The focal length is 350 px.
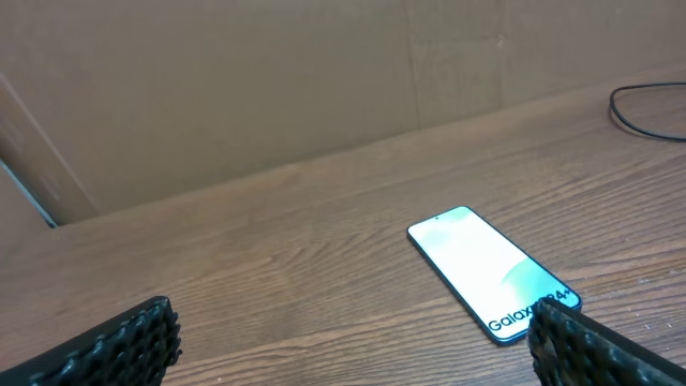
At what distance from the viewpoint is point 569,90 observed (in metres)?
0.602

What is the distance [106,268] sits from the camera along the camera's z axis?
478 millimetres

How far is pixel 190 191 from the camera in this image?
634 mm

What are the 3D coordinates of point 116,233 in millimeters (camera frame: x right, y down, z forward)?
(-370, 64, 563)

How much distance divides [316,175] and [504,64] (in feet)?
1.195

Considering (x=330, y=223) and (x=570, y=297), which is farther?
(x=330, y=223)

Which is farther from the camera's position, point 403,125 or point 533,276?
point 403,125

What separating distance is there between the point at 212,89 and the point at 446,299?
497 mm

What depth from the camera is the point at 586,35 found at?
0.570 m

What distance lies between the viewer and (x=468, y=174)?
0.455 m

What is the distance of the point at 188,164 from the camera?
0.653m

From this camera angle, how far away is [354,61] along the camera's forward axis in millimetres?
565

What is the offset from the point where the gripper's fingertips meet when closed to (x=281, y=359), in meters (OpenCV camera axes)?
(-0.050, 0.102, 0.189)

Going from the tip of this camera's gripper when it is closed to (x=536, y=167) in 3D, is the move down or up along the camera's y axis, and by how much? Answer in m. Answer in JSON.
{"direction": "up", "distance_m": 0.066}

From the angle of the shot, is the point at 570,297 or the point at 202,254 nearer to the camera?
the point at 570,297

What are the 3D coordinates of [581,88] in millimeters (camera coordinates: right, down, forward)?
(412, -182, 598)

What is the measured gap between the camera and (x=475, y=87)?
23.42 inches

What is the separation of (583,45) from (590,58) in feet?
0.092

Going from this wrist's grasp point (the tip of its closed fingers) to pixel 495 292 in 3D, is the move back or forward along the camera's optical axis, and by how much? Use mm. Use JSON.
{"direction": "forward", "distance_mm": 185}

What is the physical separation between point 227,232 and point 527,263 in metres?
0.368

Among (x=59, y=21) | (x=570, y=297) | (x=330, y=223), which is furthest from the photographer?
(x=59, y=21)

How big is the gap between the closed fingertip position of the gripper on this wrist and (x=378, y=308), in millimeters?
222

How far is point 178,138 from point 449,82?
0.487m

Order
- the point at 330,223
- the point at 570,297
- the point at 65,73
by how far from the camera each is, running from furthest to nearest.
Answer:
the point at 65,73
the point at 330,223
the point at 570,297

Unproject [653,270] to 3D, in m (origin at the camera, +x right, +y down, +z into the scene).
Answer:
(0.243, 0.061, 0.271)

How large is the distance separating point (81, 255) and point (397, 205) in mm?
482

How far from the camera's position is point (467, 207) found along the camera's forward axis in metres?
0.379
